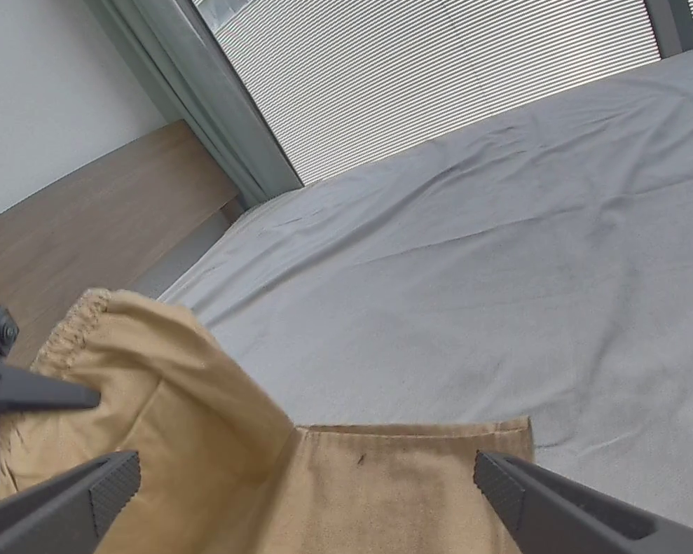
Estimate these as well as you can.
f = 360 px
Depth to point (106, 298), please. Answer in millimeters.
That's 198 mm.
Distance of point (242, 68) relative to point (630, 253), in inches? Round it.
Roughly 54 in in a straight line.
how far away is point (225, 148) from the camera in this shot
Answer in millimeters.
Somewhere near 1311 mm.
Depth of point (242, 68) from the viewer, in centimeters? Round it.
Somewhere near 123 cm.
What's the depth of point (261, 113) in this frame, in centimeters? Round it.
It's 131 cm away.
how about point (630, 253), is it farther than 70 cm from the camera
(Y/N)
N
